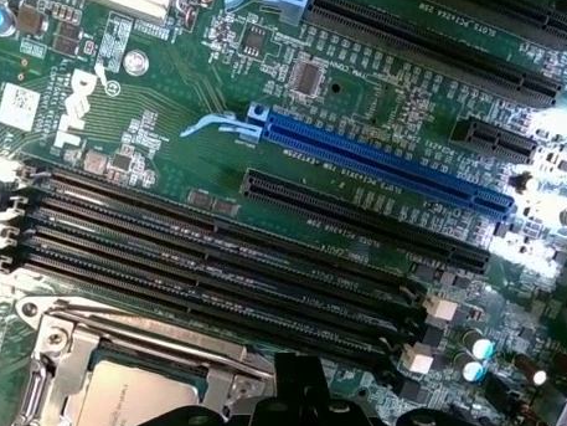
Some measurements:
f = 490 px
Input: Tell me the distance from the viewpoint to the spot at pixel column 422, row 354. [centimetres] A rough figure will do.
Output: ~17 cm
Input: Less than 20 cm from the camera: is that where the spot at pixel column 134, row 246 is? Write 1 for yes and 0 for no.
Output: 1
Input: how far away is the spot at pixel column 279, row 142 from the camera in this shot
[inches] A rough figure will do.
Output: ~6 in
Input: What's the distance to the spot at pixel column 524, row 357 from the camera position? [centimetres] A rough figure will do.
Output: ~19 cm
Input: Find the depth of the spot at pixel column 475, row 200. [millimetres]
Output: ~168 mm
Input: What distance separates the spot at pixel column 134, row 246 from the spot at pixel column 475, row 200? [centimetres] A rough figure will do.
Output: ~12 cm
